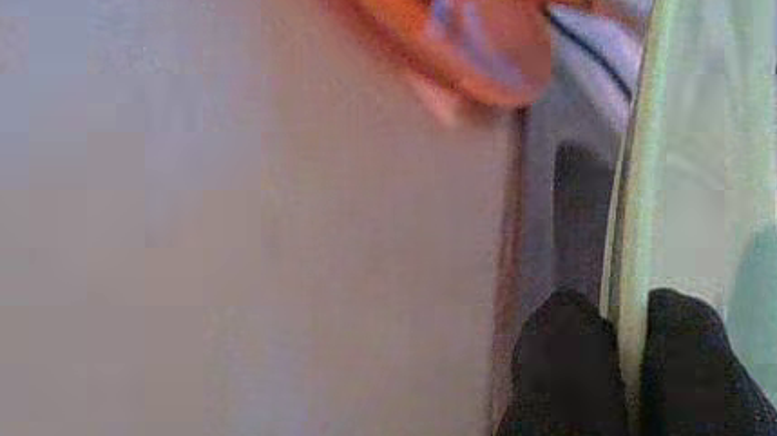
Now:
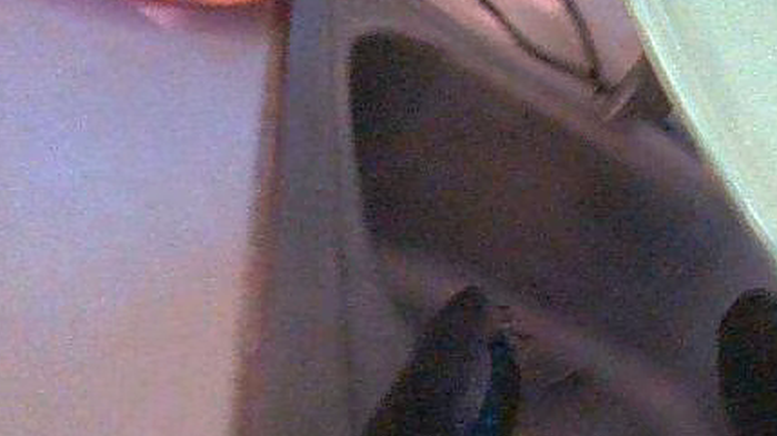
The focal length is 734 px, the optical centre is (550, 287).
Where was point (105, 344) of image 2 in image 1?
[393, 379]
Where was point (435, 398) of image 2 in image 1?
on the gripper
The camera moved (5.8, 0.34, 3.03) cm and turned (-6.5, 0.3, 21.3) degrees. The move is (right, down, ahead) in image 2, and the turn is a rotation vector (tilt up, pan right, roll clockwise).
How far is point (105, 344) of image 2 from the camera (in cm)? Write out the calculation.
Same point in image 1: (393, 379)
Lens distortion: small
With the camera's turn undone = (393, 379) rotated by (6.5, -0.3, -21.3) degrees = (419, 348)
Parallax in x = 419 − 105 = 314 px
Pixels from centre = 419 − 550 = -131 px
Depth = (focal length × move right − pixels from centre × move ahead) ÷ parallax = (734 × 5.8 − (-131) × 3.03) ÷ 314 = (4257.2 − (-396.93)) ÷ 314 = 4654.13 ÷ 314 = 14.8 cm
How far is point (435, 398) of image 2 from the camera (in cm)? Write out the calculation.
Same point in image 1: it moves with the camera, so can't triangulate
Depth by eye ≈ 7.4 cm
